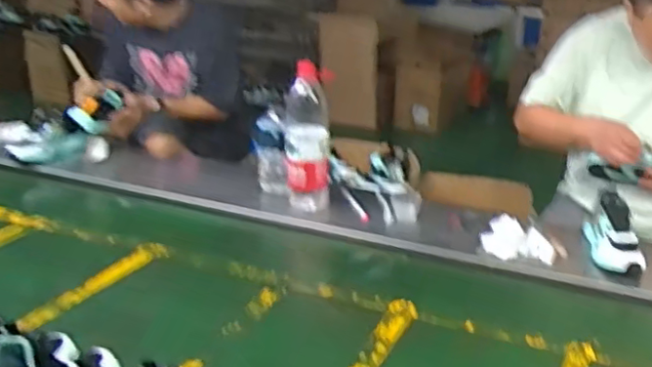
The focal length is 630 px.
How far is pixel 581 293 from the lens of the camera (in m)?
1.119

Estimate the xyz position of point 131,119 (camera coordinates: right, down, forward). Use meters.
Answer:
(-0.474, -0.163, 1.688)

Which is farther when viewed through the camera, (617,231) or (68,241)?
(68,241)

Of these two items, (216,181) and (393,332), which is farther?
(216,181)

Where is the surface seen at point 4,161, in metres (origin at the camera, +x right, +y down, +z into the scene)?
(-0.704, -0.052, 1.564)

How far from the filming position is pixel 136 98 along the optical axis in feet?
5.566

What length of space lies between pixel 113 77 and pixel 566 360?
1505mm

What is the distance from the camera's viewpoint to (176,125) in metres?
1.776

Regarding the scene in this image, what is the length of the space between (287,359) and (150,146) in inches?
35.51

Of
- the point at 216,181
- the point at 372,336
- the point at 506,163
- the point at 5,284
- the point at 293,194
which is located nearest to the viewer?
the point at 372,336

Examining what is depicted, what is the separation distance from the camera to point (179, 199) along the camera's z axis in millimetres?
1472

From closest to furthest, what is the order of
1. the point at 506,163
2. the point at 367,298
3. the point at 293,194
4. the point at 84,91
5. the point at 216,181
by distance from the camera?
the point at 367,298
the point at 293,194
the point at 84,91
the point at 216,181
the point at 506,163

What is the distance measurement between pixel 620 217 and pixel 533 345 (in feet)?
1.113

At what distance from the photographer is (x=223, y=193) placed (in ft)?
6.534

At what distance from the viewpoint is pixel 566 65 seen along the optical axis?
1.414 metres

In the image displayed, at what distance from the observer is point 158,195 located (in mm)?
1457

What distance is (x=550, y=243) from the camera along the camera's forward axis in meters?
1.151

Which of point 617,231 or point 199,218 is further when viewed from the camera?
point 199,218

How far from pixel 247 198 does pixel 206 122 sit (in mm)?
304

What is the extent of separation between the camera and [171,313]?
3.456 ft

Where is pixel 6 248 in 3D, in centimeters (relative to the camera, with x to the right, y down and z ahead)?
(-57.5, 11.8, 128.8)

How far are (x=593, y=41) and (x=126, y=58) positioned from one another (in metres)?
1.326

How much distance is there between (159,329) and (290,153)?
1.565 ft
